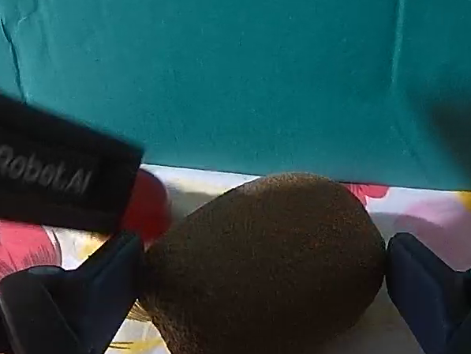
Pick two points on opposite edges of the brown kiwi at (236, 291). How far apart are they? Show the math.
Actual size ≈ 5.2 cm
Edges: (164, 337), (366, 211)
Apparent size = √((366 − 164)² + (337 − 211)²) = 238 px
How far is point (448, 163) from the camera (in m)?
0.190
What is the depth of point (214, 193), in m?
0.201
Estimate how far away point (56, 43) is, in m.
0.181
